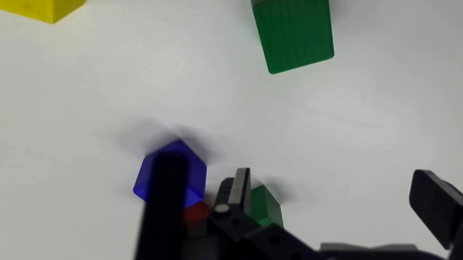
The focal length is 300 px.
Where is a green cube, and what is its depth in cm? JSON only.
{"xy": [290, 9], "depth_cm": 19.3}
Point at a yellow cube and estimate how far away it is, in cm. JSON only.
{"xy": [45, 4], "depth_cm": 17.5}
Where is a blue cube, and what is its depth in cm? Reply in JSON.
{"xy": [195, 193], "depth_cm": 28.8}
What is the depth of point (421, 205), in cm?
15.1
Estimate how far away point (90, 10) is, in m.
0.225
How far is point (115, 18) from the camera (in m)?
0.231
